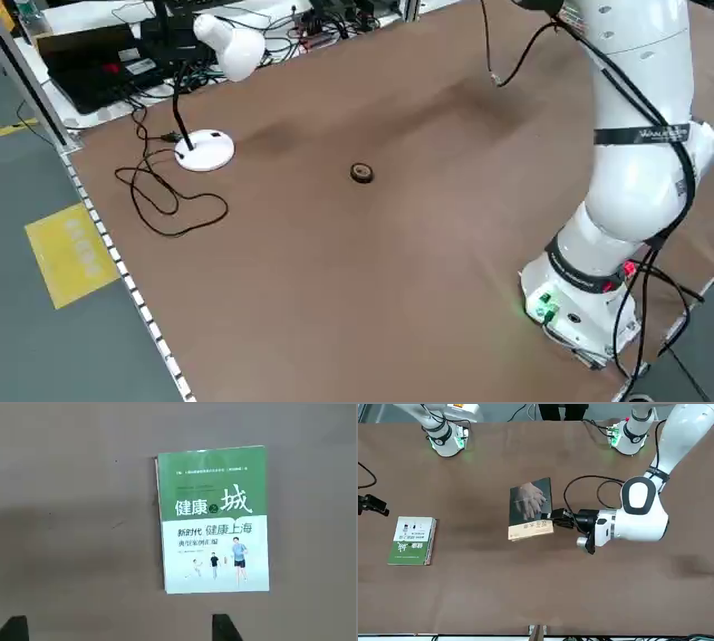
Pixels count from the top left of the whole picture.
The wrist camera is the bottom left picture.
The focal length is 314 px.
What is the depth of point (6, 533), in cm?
58.5
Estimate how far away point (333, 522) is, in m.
0.55
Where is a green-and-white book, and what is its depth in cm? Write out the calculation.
Position in the image: (214, 519)
Endpoints: (210, 449), (214, 592)
Apparent size = sqrt((214 - 210)^2 + (592 - 449)^2) = 143 px
Real size: about 24.0 cm
Distance = focal length * real size / apparent size = 314 * 24.0 / 143 = 52.7 cm
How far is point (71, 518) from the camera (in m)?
0.57
